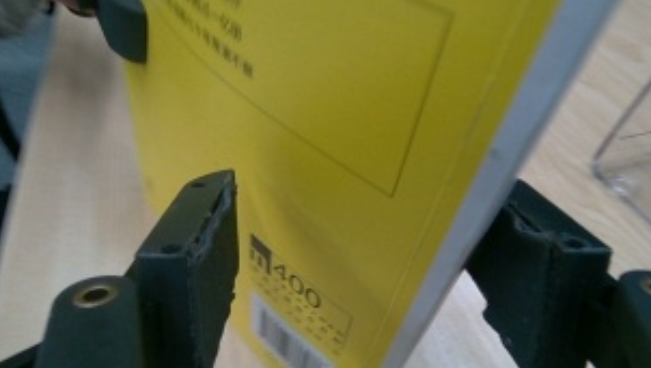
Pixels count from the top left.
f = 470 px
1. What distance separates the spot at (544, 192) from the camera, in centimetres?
It's about 25.0 cm away.
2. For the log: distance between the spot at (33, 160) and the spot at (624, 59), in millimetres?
Just about 399 mm.
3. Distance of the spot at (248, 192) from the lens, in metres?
The spot at (248, 192) sits about 0.126 m away.
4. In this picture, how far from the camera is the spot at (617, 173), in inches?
10.4 in or so.
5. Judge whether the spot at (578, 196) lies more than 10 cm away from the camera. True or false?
True.
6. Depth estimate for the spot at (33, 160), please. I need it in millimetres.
Around 235 mm.
